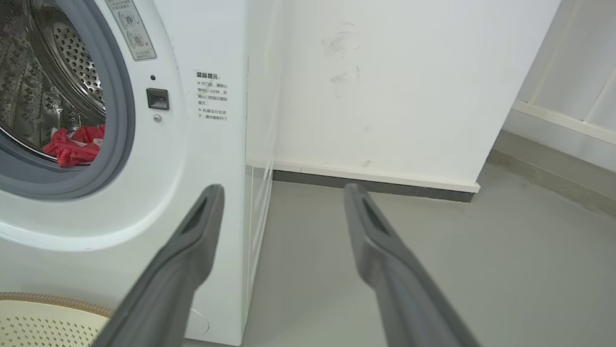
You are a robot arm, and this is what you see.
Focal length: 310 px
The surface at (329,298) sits 0.699 metres from the camera.
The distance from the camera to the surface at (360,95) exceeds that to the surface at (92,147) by 0.404 metres.
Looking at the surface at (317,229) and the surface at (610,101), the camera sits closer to the surface at (317,229).
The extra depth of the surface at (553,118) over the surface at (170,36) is 1.098 metres.
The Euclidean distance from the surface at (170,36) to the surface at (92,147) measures 0.354 metres.
